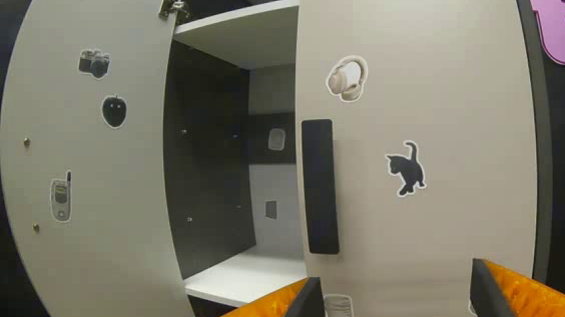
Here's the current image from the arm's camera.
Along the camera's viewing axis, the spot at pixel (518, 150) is 23.8 centimeters out.
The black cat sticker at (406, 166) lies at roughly 28.4 centimeters from the camera.
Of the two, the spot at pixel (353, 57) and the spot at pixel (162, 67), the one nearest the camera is the spot at pixel (353, 57).
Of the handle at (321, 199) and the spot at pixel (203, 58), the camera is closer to the handle at (321, 199).
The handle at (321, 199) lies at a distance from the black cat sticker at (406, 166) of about 8.8 centimeters.
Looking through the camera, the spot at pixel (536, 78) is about 22.6 centimeters away.
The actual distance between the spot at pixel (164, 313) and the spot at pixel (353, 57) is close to 47.4 centimeters.
